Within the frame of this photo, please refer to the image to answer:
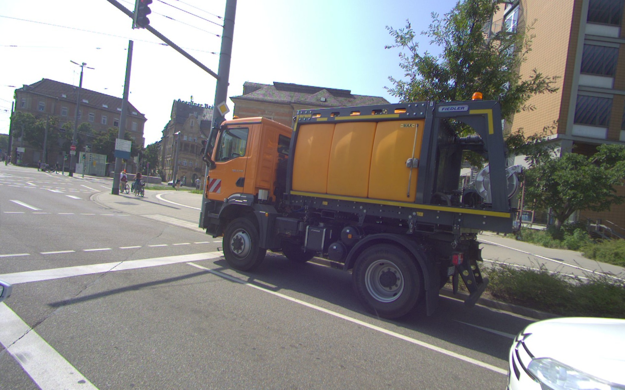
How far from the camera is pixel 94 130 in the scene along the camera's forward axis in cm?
7791

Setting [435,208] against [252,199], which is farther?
[252,199]

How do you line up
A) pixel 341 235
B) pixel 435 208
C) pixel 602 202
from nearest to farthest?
1. pixel 435 208
2. pixel 341 235
3. pixel 602 202

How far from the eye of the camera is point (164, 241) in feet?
27.6

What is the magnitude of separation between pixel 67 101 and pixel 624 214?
315 feet

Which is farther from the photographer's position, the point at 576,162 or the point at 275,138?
the point at 576,162

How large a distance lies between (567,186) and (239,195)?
72.6 feet

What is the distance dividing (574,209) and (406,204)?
78.2 ft

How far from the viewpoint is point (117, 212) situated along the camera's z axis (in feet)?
45.7

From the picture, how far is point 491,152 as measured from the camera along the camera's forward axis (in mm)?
5631

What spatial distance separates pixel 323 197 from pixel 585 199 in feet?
70.2

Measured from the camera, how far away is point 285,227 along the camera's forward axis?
5803 mm

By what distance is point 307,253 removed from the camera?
25.7ft

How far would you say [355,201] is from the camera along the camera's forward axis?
504cm

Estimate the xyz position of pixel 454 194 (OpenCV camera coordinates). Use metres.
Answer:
(2.75, -0.17, 6.26)

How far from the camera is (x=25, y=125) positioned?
62.7m

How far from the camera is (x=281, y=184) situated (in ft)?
21.9

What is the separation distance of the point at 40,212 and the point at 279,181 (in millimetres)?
9308

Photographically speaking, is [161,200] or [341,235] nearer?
[341,235]

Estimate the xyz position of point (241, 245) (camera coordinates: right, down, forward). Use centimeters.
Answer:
(-141, 79, 622)

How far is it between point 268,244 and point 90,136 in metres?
85.7

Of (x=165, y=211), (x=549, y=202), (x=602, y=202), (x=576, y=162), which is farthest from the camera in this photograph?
(x=549, y=202)

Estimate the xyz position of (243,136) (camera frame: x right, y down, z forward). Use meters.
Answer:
(-1.66, -1.54, 7.57)
